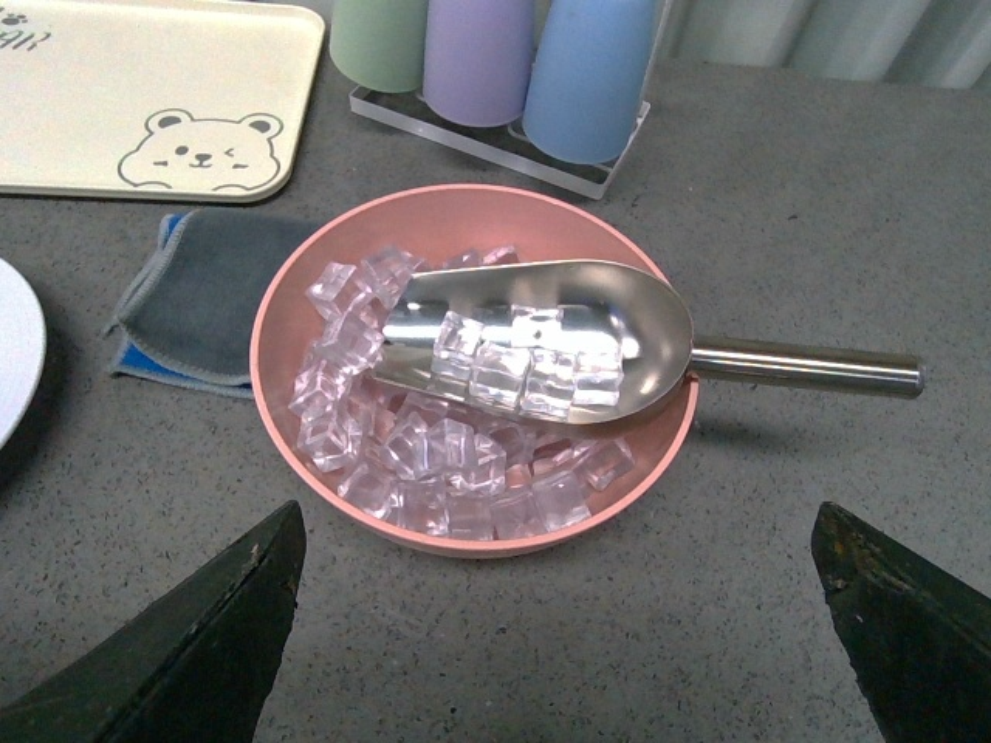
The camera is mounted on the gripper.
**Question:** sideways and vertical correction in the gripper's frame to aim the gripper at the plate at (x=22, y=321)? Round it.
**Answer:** 0.27 m left, 0.07 m down.

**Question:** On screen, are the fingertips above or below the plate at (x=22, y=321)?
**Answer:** Below.

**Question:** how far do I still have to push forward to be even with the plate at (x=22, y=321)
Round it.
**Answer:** About 0.23 m.

